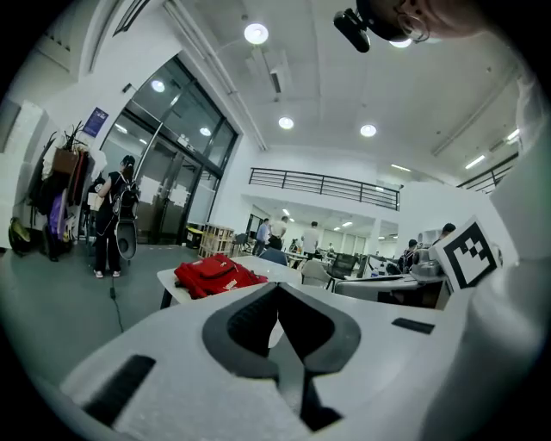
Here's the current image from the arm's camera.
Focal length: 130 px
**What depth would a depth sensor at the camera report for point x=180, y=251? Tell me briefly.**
It's roughly 2.66 m from the lens.

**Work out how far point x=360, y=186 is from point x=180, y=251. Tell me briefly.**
About 5.80 m apart.

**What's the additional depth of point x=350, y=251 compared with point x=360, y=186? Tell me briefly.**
About 1.09 m further away.

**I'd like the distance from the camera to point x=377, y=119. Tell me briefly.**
Its depth is about 2.65 m.

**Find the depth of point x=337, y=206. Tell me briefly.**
About 4.22 m.

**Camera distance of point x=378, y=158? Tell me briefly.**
4.01 m, roughly.

